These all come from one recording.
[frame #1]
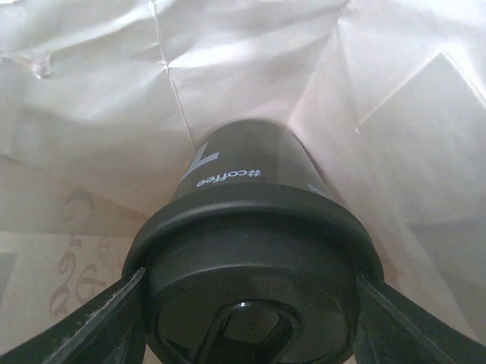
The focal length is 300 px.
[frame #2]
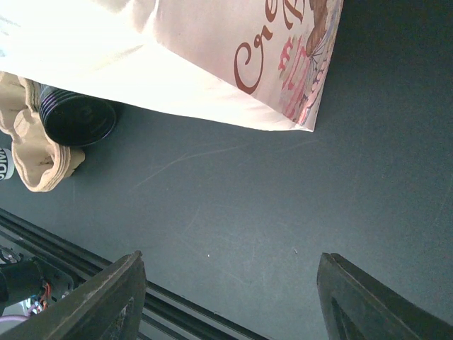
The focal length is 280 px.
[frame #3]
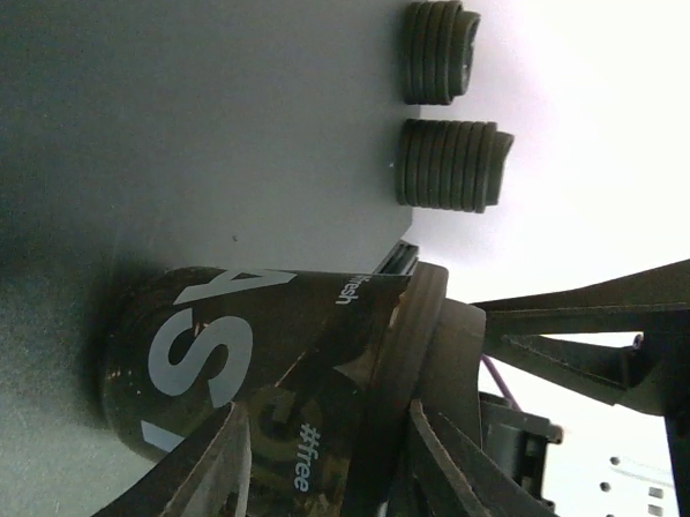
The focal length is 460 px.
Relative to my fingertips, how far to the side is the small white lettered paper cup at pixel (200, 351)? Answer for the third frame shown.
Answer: left by 32 mm
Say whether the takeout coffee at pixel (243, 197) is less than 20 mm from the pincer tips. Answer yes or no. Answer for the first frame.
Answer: no
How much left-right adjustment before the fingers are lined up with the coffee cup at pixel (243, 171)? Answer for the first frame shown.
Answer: left by 2 mm
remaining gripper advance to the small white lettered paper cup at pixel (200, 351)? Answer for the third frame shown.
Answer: approx. 24 mm
